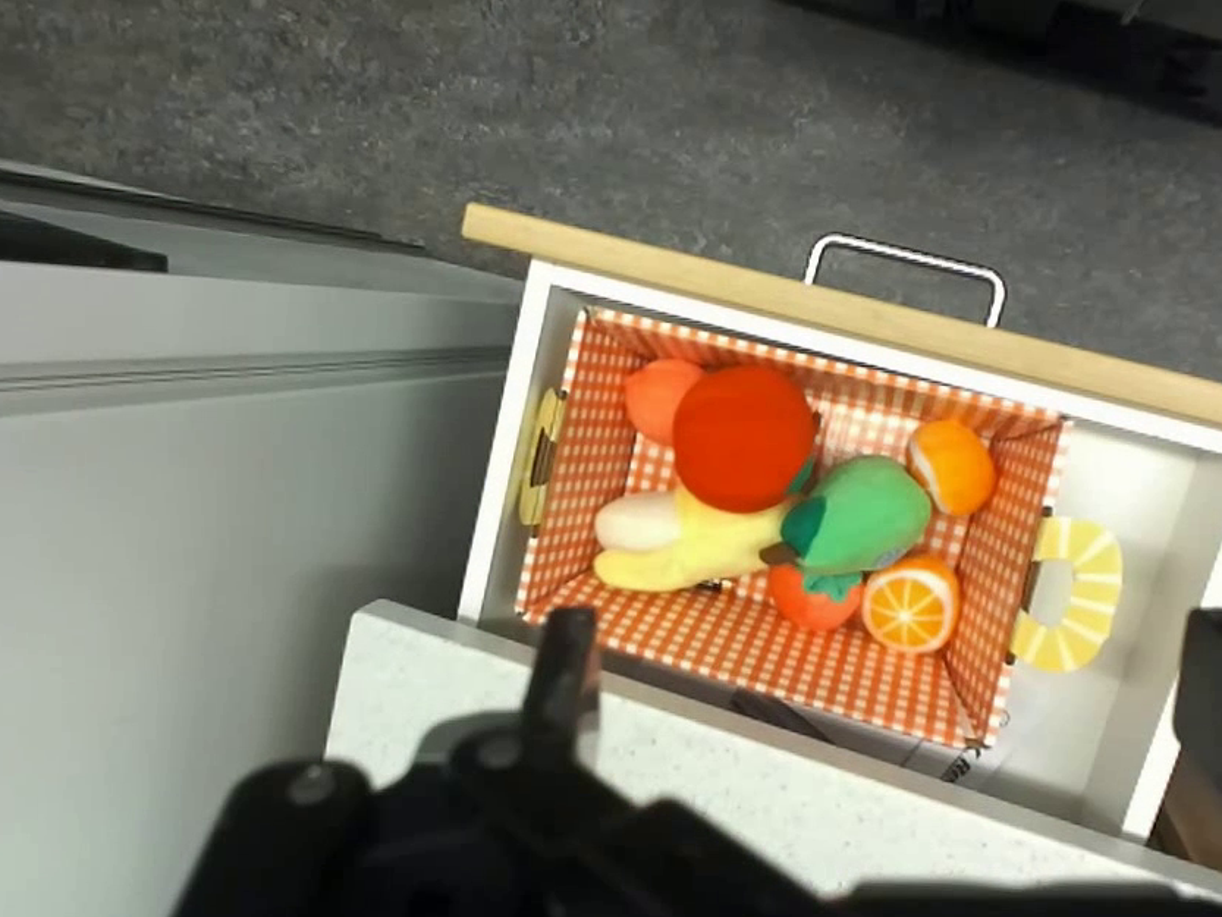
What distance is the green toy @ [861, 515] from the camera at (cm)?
about 58.8 centimeters
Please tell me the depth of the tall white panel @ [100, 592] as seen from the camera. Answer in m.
about 0.485 meters
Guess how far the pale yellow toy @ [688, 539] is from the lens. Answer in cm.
about 62.6 centimeters
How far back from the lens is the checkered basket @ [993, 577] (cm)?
about 58.5 centimeters
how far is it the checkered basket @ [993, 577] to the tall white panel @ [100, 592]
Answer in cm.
about 44.4 centimeters
